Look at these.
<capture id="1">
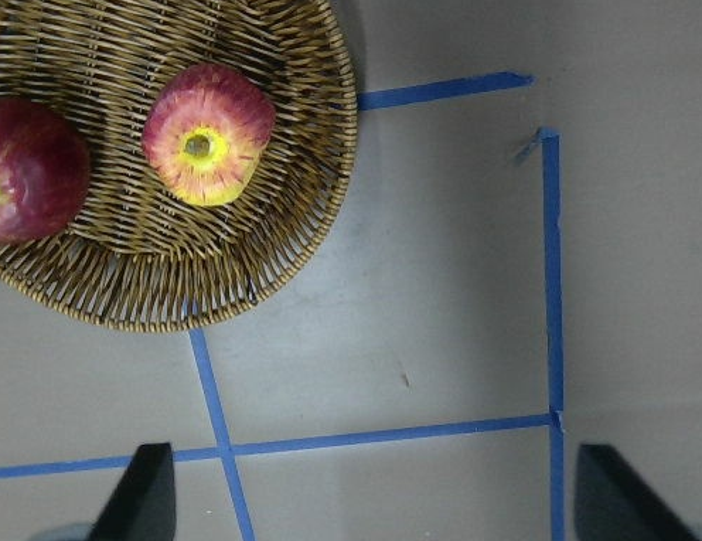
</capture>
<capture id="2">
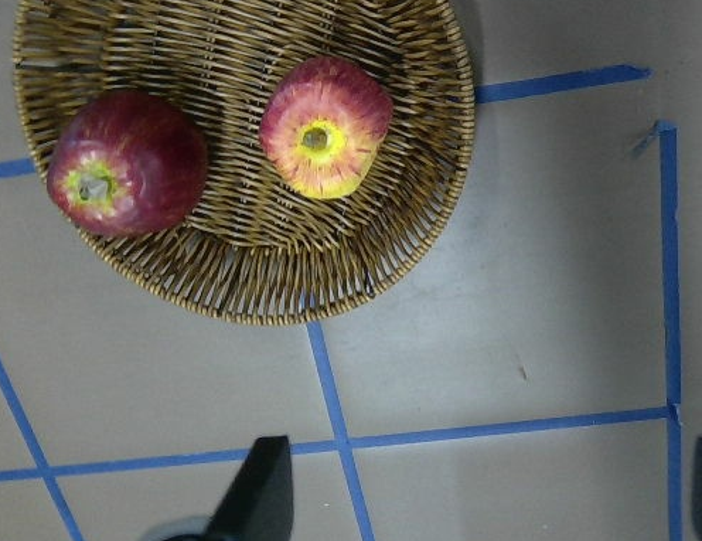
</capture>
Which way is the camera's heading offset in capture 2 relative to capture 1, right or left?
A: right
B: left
B
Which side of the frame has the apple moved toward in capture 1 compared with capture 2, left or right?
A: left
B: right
A
